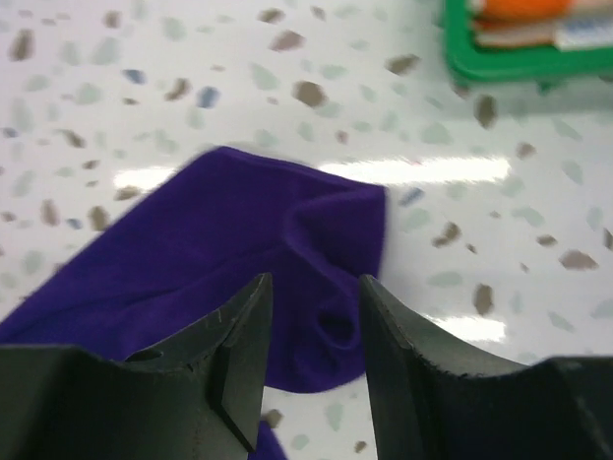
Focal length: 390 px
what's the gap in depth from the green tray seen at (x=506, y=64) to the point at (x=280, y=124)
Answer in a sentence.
Along the optical axis, the point at (x=280, y=124) lies beyond the green tray seen at (x=506, y=64) by 8.1 centimeters.
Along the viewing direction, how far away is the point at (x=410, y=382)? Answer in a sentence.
From where the picture was taken, the point at (x=410, y=382) is about 6.6 centimeters away.
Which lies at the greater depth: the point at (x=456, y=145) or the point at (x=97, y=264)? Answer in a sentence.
Of the point at (x=456, y=145) and the point at (x=97, y=264), the more remote from the camera is the point at (x=97, y=264).
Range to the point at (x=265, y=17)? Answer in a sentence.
From the lens, the point at (x=265, y=17) is about 25.9 centimeters away.
